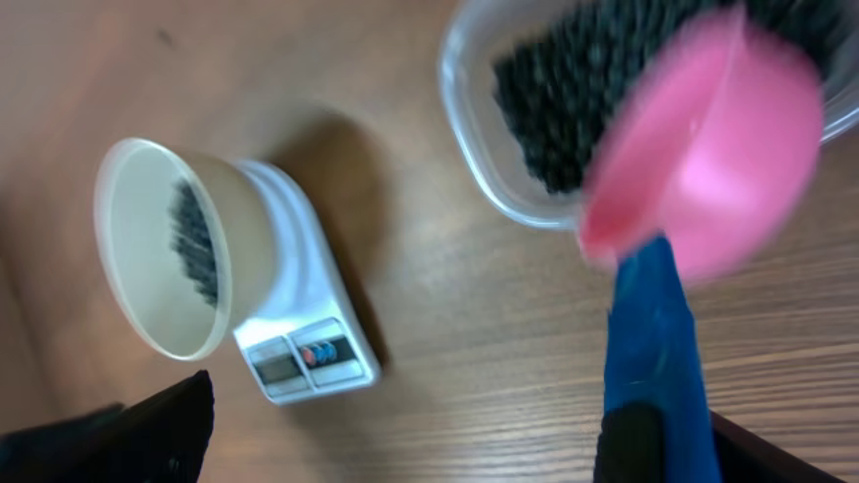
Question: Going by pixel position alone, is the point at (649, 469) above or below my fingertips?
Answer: below

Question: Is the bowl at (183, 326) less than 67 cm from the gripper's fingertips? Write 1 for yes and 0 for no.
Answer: 1

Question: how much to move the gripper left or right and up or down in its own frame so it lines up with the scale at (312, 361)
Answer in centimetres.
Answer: left: 10.1, down: 18.4

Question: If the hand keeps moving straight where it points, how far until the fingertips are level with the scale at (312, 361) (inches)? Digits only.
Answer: 9.1

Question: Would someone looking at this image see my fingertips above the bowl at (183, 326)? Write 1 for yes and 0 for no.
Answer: 0

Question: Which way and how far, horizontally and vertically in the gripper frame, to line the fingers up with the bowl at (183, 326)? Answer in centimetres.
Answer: left: 20.9, down: 15.0

